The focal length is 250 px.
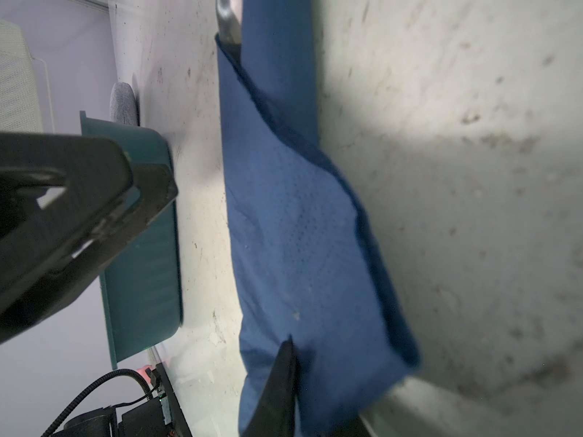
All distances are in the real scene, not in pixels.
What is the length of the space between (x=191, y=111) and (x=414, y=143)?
0.174 metres

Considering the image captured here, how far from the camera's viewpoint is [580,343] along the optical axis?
4.1 centimetres

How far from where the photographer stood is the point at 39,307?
0.357ft

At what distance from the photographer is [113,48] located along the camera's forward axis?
1.977ft

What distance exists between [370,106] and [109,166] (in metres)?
0.075

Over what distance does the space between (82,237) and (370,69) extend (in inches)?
3.73

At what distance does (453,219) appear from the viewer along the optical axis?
54mm

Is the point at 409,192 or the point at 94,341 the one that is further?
the point at 94,341

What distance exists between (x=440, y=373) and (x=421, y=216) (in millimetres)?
39

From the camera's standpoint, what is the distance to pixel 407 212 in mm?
63

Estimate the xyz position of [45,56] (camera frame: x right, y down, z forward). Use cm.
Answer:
(-51.9, -32.1, 53.5)

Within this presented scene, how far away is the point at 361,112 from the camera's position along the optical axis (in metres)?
0.068

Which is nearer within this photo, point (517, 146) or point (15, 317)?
point (517, 146)

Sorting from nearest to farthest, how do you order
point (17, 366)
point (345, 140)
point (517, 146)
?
point (517, 146)
point (345, 140)
point (17, 366)

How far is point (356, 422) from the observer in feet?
0.191

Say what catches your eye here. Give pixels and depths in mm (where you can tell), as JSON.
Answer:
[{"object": "dark teal tray", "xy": [144, 264], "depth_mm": 246}, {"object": "napkin", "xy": [299, 227]}]

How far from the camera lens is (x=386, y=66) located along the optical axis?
61mm

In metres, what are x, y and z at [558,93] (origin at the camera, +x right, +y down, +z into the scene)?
(0.046, -0.020, 0.039)
